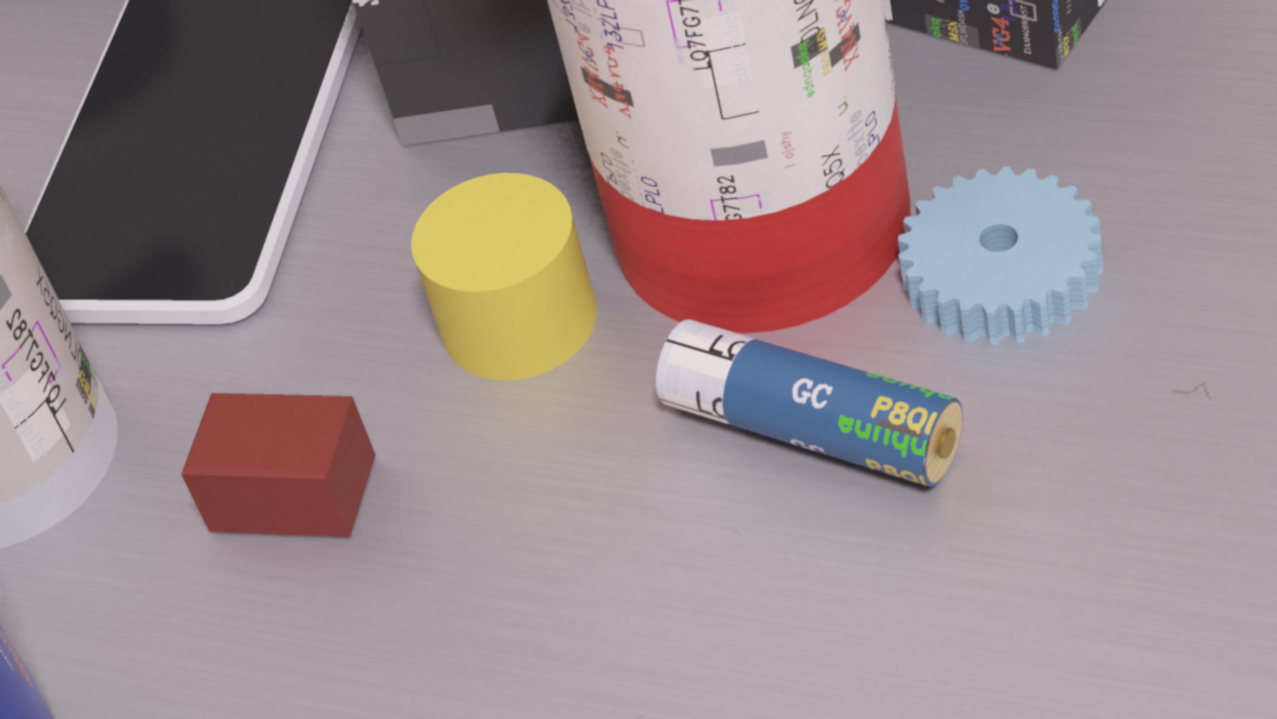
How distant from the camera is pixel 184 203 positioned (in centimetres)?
68.9

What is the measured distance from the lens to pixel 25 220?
70.8 centimetres

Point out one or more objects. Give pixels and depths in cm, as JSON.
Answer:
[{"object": "battery", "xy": [810, 401], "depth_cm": 58.9}, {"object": "block", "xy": [279, 464], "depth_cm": 59.9}]

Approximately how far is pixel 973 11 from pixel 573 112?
0.11 m

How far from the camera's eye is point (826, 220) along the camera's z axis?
2.003 feet

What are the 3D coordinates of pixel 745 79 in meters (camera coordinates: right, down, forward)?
(0.024, -0.062, 0.572)

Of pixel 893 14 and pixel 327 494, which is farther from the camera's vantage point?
pixel 893 14

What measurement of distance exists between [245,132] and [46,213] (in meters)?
0.06

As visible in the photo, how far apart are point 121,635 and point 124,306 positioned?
0.10 m

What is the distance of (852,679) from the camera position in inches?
22.06

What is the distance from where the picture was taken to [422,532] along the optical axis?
0.61 meters

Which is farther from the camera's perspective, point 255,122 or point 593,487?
point 255,122

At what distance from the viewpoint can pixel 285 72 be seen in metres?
0.72

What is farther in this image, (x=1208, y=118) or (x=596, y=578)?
(x=1208, y=118)

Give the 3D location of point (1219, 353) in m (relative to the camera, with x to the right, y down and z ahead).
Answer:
(0.135, -0.001, 0.602)

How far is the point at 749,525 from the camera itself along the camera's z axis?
59.3 cm

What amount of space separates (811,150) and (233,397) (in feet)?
0.49

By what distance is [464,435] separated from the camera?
0.63 metres
